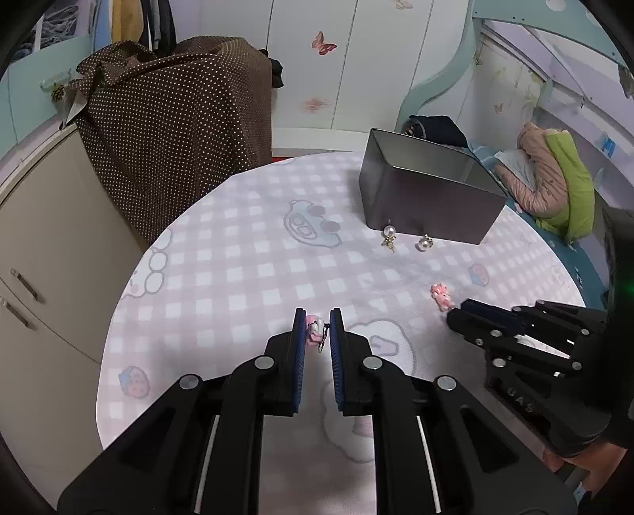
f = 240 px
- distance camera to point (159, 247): 180 mm
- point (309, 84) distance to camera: 1024 mm
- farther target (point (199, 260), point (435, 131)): point (435, 131)
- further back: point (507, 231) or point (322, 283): point (507, 231)
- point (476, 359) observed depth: 144 mm
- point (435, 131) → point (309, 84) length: 684 mm
